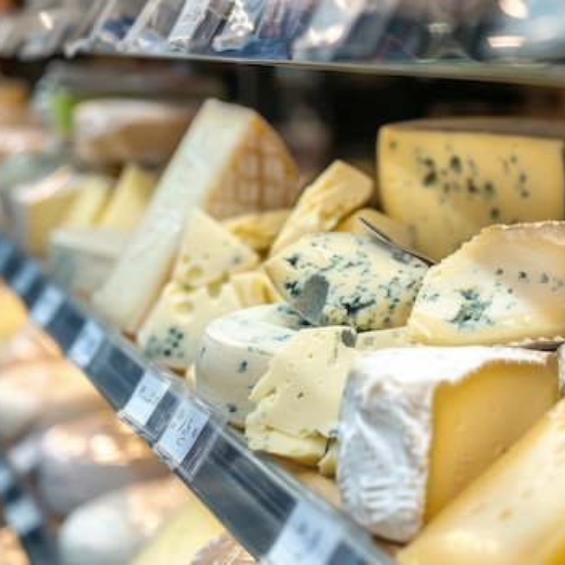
Prompt: For this image, determine the depth of the cheese with holes located at <532, 287>. Give it in millimeters.
Response: Roughly 1048 millimetres

Prompt: depth of the surface at <335, 181>
Give it in millimeters.
Response: Roughly 1298 millimetres

Prompt: Need to know the nearer one: the surface at <549, 379> or the surface at <324, 251>.
Response: The surface at <549, 379>

Prompt: what is distance between the price tag located at <182, 432> and the cheese with holes located at <532, 287>
Give it in millimeters.
Response: Roughly 236 millimetres

Prompt: Find the depth of the price tag located at <182, 432>. Give it in millimeters.
Response: Roughly 1101 millimetres

Prompt: Looking at this photo, what's the depth of the surface at <391, 308> (millimeters)?
Response: Roughly 1126 millimetres

Prompt: distance the surface at <324, 251> and the surface at <391, 308>
Give it in millimeters.
Response: Roughly 65 millimetres

